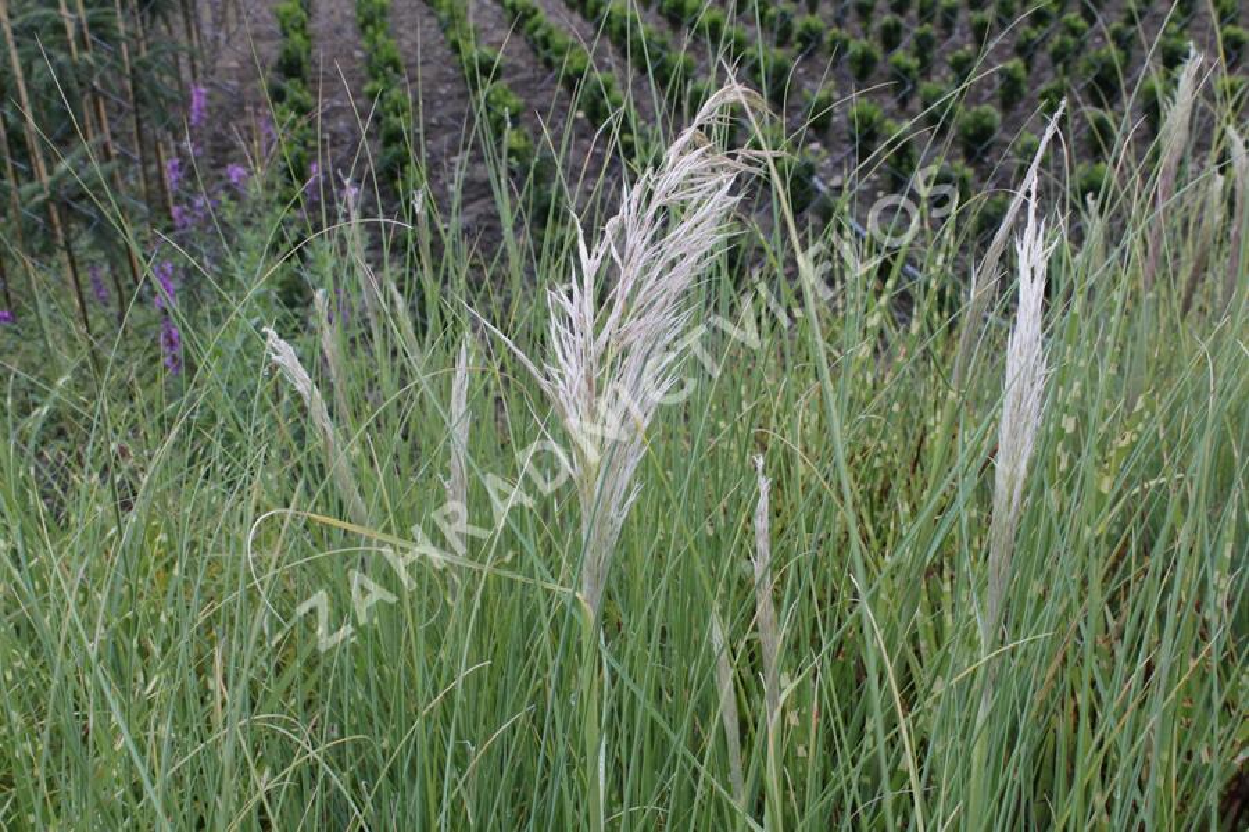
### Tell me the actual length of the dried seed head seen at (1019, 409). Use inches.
14.6 in

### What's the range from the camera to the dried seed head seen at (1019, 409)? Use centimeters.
165.7 cm

